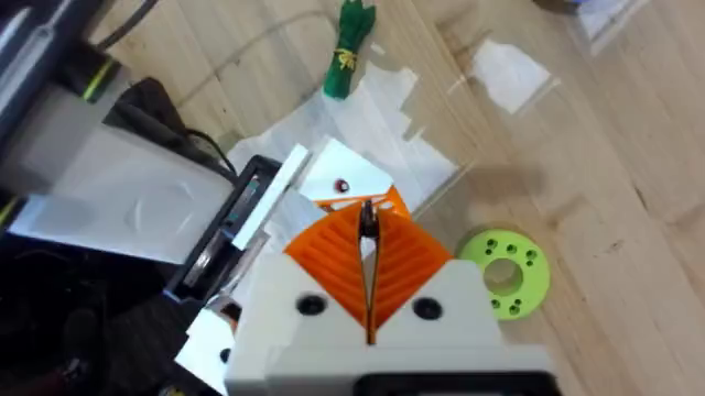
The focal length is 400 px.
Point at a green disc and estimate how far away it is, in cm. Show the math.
Pixel: (500, 249)
Edges: (486, 231), (535, 308)
Size in the image = √((535 - 486)² + (308 - 231)²) = 91 px
Physical size ≈ 9.0 cm
Depth = focal length × physical size / size in the image = 400 × 9.0 / 91 = 39.6 cm
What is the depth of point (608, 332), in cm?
40.6
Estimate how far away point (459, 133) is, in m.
0.412
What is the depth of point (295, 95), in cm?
43.3
